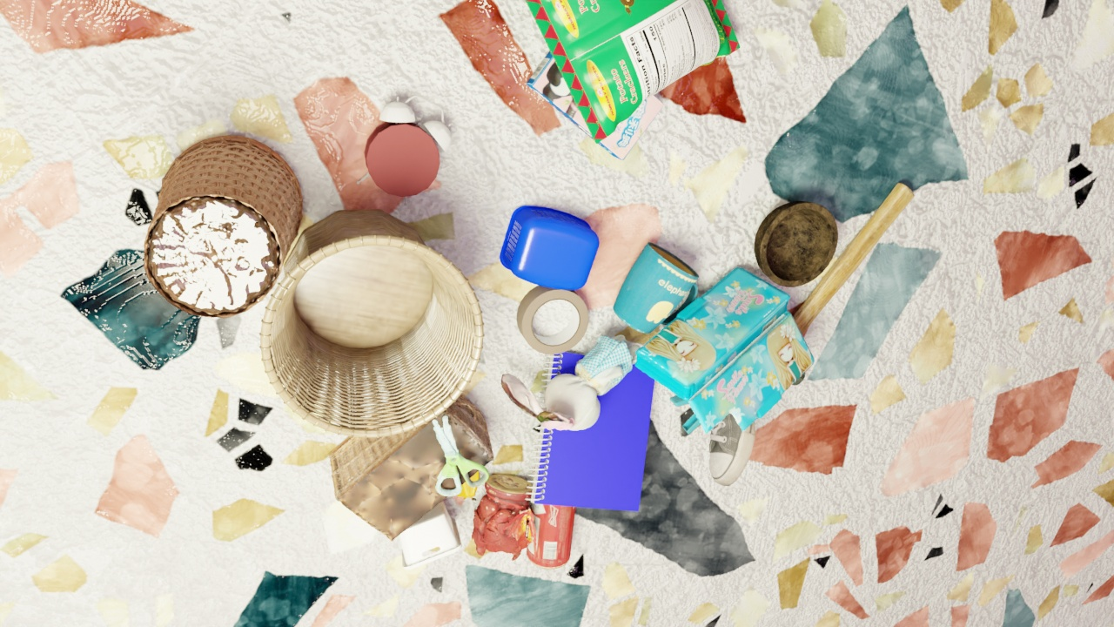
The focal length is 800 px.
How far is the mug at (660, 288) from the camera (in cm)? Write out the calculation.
Edge pixels: (677, 257), (632, 328)
Physical span ≈ 11.5 cm
Span in pixels = √((677 - 632)² + (328 - 257)²) = 84 px
Depth = focal length · physical span / span in pixels = 800 · 11.5 / 84 = 109.5 cm
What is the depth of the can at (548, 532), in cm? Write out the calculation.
Edge pixels: (549, 504), (549, 568)
Physical span ≈ 9.3 cm
Span in pixels = 568 - 504 = 64 px
Depth = focal length · physical span / span in pixels = 800 · 9.3 / 64 = 116.3 cm
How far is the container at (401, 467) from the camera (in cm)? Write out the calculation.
Edge pixels: (347, 508), (477, 406)
Physical span ≈ 21.6 cm
Span in pixels = √((477 - 347)² + (508 - 406)²) = 165 px
Depth = focal length · physical span / span in pixels = 800 · 21.6 / 165 = 104.7 cm
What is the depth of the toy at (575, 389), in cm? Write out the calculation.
Edge pixels: (516, 405), (634, 357)
Physical span ≈ 17.0 cm
Span in pixels = √((634 - 516)² + (405 - 357)²) = 127 px
Depth = focal length · physical span / span in pixels = 800 · 17.0 / 127 = 107.1 cm
